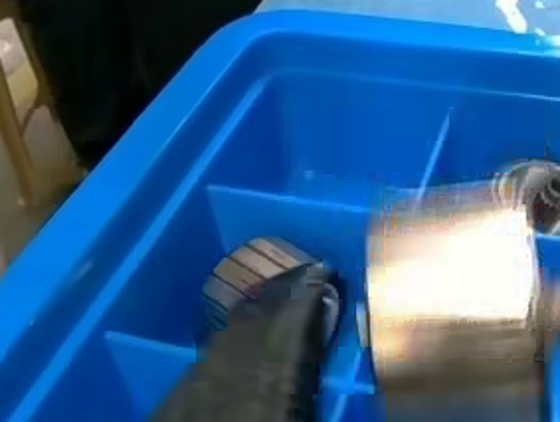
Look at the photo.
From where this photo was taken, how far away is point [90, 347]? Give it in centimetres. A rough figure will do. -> 17 centimetres
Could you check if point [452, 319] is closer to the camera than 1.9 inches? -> no
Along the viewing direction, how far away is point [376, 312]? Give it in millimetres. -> 98 millimetres
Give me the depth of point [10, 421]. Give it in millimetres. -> 153 millimetres
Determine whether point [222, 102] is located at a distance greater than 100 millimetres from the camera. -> yes
